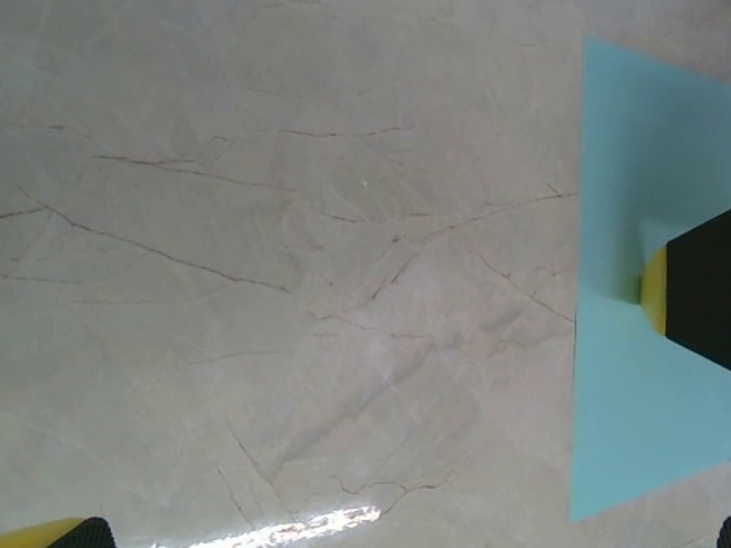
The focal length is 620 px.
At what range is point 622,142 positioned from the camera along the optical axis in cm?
24.6

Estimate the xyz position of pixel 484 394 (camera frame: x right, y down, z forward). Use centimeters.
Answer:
(4.2, 4.2, 20.8)

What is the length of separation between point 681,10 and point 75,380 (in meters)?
0.277

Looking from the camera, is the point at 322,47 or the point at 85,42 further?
the point at 322,47

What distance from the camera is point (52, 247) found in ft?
0.450

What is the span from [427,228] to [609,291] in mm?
99

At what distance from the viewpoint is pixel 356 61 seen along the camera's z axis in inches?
6.98

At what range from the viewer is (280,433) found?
0.167 meters

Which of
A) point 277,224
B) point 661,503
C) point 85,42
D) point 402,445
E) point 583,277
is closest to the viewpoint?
point 85,42

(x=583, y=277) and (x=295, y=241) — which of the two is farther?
(x=583, y=277)

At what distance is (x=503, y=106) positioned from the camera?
209 mm

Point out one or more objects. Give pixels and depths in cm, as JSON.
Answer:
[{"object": "sheet", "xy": [667, 142], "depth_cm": 26.4}]

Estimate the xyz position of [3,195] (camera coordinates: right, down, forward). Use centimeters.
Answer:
(-7.4, -1.6, 13.2)

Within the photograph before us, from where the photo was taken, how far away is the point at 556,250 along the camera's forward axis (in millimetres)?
226

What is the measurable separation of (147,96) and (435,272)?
9.5cm

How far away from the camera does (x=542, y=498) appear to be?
227mm

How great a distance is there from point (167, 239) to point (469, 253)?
0.097m

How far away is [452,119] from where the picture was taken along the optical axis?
197 mm
